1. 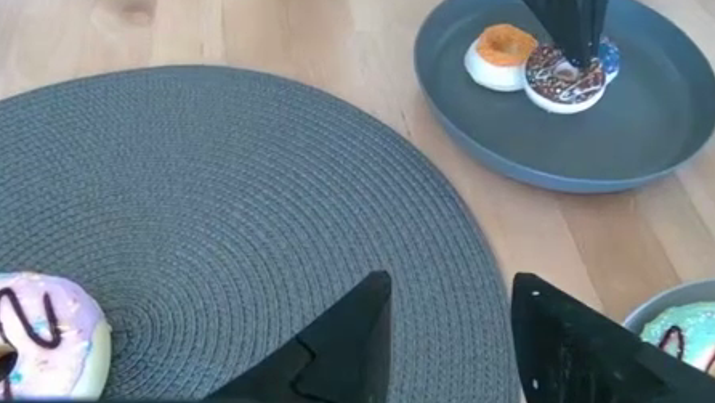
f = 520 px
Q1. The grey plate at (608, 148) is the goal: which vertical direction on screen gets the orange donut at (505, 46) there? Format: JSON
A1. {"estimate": "down"}

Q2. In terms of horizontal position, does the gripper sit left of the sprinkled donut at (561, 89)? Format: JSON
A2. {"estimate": true}

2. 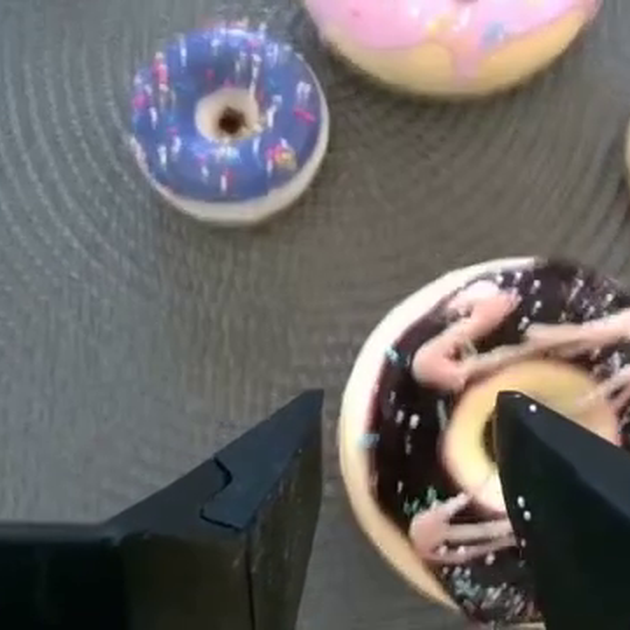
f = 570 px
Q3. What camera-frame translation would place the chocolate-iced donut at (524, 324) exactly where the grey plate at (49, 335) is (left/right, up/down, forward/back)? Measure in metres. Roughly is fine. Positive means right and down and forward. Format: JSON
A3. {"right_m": -0.11, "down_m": 0.00, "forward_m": 0.03}

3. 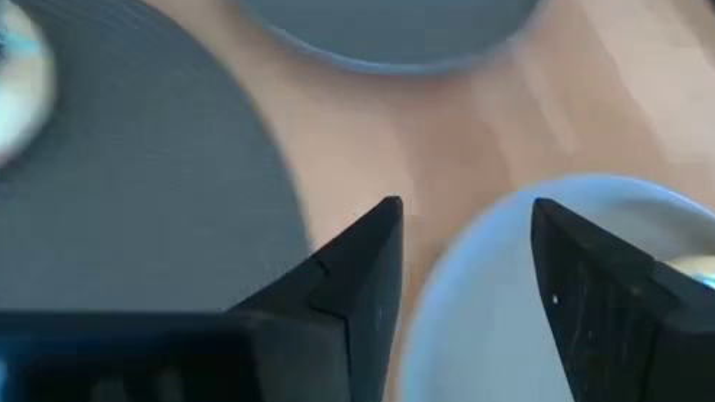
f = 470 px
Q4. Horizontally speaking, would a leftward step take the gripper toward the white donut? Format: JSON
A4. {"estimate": true}

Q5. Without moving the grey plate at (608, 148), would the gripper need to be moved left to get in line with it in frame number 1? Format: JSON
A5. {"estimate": false}

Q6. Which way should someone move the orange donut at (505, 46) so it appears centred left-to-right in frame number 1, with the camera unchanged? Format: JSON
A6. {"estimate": "left"}

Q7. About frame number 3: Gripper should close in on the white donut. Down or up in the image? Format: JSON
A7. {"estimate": "up"}

